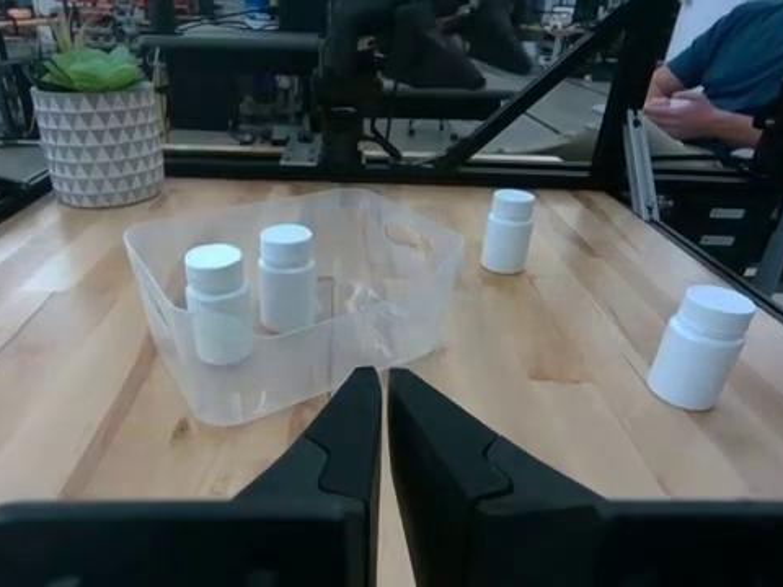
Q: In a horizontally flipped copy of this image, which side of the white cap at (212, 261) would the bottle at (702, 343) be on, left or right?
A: left
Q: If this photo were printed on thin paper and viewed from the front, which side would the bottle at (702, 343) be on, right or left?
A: right
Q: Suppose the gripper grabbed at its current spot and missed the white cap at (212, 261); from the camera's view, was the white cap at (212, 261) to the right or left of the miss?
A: left
